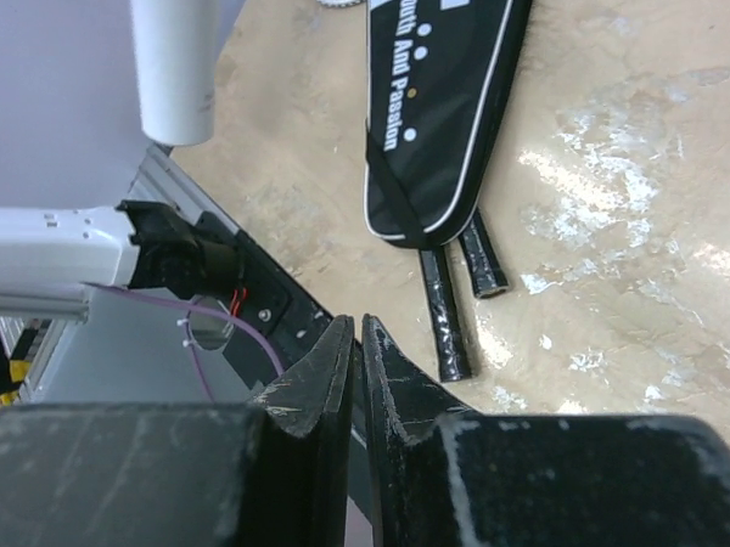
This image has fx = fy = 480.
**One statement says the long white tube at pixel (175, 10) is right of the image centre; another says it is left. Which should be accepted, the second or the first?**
the second

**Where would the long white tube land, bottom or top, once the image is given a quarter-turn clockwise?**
top

